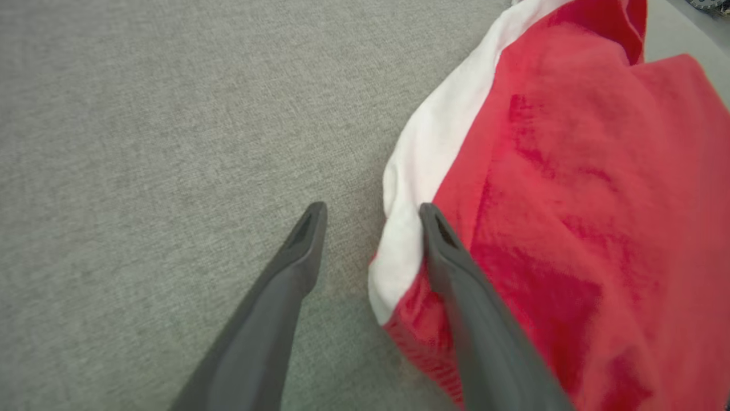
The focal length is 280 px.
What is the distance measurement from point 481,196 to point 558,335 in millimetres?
55

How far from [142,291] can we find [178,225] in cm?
2.4

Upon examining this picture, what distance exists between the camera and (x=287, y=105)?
13.0 centimetres

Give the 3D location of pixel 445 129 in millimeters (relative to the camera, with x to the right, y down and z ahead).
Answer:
(37, -31, 128)

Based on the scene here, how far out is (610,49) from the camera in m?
0.160

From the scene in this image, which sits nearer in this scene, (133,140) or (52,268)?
(52,268)

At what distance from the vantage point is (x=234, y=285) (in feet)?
0.315

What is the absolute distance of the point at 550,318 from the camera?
93 mm

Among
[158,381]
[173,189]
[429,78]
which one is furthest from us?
[429,78]

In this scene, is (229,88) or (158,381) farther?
(229,88)

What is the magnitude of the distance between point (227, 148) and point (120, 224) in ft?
0.152

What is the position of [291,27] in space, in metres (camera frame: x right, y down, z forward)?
(-0.041, -0.093, 0.153)

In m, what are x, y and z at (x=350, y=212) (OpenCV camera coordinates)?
(-0.006, 0.006, 0.115)

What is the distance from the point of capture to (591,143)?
0.398ft

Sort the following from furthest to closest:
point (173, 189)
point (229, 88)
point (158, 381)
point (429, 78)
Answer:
point (429, 78) → point (229, 88) → point (173, 189) → point (158, 381)

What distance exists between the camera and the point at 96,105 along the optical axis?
111 mm

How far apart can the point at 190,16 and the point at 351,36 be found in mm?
86

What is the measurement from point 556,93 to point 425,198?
0.314ft

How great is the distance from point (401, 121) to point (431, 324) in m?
0.093

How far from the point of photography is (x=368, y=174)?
0.124 m

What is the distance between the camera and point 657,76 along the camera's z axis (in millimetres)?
137

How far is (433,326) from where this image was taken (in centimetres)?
9.0

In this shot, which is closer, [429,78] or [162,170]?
[162,170]
